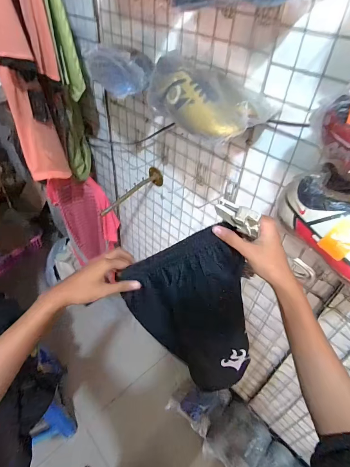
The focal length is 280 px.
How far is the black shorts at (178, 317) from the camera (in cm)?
50.8
